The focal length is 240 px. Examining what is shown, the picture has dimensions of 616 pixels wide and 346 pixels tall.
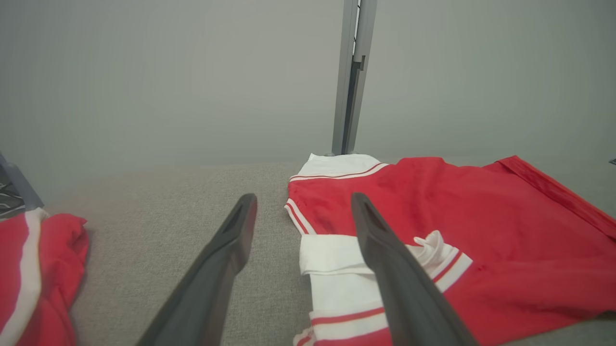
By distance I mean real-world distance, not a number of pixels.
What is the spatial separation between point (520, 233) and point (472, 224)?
0.150 ft

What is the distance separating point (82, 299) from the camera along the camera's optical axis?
0.190 metres

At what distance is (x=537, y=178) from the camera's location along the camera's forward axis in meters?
0.317

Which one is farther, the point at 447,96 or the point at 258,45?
the point at 447,96

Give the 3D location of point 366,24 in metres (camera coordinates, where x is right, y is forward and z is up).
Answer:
(0.140, 0.544, 0.375)

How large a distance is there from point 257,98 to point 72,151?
1.873 feet

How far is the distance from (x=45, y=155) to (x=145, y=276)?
797 millimetres

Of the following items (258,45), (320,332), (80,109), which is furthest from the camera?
(80,109)

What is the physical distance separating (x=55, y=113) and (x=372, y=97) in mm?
858

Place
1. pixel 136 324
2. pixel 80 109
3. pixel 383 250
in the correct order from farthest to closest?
pixel 80 109, pixel 136 324, pixel 383 250

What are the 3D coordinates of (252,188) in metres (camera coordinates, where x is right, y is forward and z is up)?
(-0.077, 0.330, -0.006)

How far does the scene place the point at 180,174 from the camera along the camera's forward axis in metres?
0.375

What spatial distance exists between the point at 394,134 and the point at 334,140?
18.3 centimetres

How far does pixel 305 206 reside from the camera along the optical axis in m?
0.274

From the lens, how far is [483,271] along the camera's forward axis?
195 mm

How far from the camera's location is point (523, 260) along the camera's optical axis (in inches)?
8.33

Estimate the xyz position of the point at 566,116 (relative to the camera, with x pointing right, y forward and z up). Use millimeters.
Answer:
(804, 684, 210)

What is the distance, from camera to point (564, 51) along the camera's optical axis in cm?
58.0

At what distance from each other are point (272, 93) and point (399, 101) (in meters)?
0.349

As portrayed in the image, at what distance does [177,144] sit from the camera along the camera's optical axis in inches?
26.48

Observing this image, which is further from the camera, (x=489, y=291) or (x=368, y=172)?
(x=368, y=172)

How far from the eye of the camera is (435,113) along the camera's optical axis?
2.206 feet
